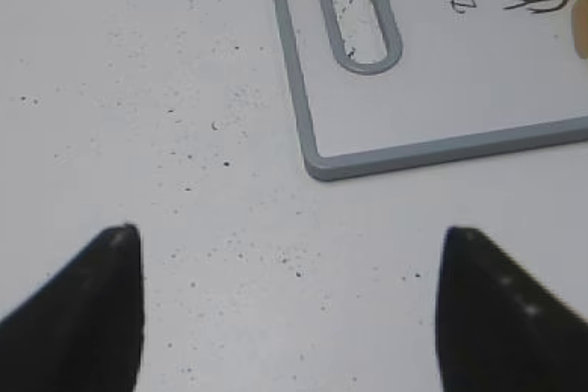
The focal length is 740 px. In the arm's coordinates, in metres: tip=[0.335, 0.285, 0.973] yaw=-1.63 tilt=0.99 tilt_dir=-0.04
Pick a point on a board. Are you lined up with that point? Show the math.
Board: pixel (303, 47)
Spot straight below the gripper: below the picture
Gap right in the picture: about 0.005 m
Gap up in the picture: about 0.220 m
Picture right, in the arm's axes = (cos(yaw), sin(yaw)) = (cos(-1.63), sin(-1.63)) = (-0.059, -0.998)
Picture up, in the arm's axes = (-sin(yaw), cos(yaw)) = (0.998, -0.059)
Move = gap right * picture right + gap up * picture up = 0.005 * (-0.059, -0.998) + 0.220 * (0.998, -0.059) = (0.219, -0.018) m
Target = tip + move = (0.335, 0.285) + (0.219, -0.018) = (0.554, 0.267) m
Distance to move = sqrt(0.219^2 + (-0.018)^2) = 0.220 m
Lined up (within 0.02 m)? 0.220 >= 0.02, so no
